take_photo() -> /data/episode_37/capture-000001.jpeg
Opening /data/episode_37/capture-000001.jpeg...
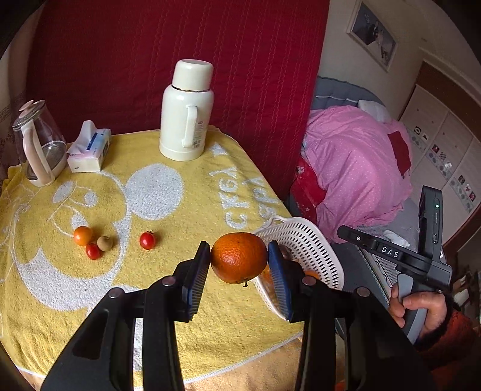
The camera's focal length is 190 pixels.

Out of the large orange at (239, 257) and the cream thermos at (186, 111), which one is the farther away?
The cream thermos.
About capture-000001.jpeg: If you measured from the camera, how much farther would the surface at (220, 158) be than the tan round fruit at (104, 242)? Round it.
26 cm.
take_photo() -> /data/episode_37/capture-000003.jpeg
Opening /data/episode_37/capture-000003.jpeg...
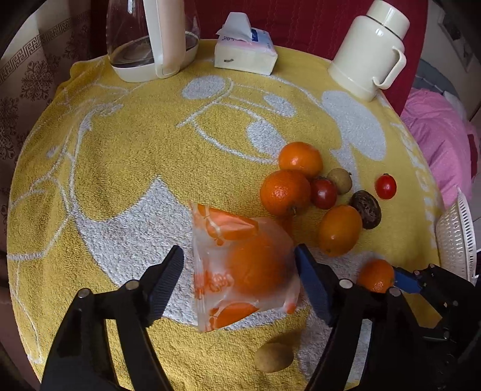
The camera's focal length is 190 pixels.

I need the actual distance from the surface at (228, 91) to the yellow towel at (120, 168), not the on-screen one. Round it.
16 cm.
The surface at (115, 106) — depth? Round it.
17 cm.
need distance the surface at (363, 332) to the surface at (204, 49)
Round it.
48 cm.
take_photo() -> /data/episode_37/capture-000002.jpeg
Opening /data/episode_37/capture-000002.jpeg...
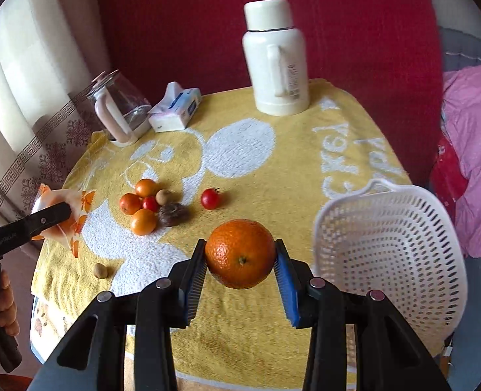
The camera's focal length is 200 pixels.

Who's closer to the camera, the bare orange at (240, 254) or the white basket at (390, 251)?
The bare orange.
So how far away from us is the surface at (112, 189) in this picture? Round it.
38 cm.
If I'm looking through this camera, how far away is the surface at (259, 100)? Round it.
41 cm.
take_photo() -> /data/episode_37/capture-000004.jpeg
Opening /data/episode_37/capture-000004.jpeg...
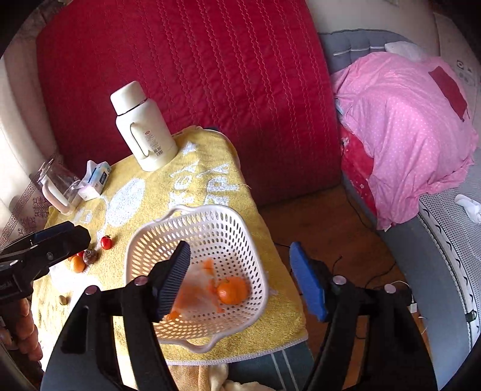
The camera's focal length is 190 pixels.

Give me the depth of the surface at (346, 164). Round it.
102 cm.
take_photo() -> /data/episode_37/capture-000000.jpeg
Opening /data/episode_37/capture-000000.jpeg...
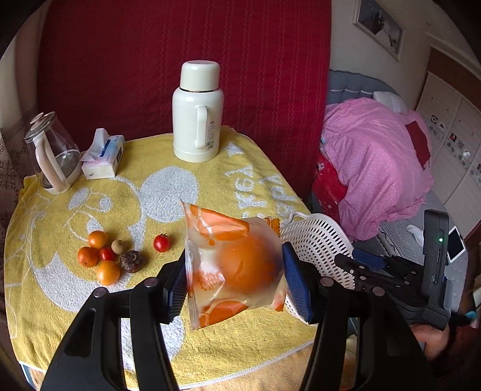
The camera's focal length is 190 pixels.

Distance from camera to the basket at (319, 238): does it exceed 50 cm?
No.
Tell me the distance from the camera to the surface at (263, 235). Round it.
11 cm.
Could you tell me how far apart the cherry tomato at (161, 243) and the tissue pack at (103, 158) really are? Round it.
27 cm.
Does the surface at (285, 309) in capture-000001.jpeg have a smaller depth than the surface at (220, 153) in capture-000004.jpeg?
Yes.
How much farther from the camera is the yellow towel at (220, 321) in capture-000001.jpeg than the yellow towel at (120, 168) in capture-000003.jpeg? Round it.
10 cm.
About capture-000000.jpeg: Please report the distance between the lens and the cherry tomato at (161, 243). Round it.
28 cm.
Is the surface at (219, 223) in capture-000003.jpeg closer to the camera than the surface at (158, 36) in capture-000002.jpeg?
Yes.
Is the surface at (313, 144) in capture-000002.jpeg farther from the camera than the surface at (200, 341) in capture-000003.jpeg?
Yes.
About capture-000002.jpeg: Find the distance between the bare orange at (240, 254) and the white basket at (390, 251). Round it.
21 cm.
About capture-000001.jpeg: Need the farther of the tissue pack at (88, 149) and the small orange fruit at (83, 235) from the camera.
The tissue pack.
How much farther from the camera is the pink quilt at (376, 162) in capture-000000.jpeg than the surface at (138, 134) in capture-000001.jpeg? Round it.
38 cm.
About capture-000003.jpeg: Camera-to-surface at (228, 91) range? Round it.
21 cm.
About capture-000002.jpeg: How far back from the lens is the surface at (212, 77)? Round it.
82 cm.
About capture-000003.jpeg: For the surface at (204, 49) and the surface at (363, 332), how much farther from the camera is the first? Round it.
14 cm.
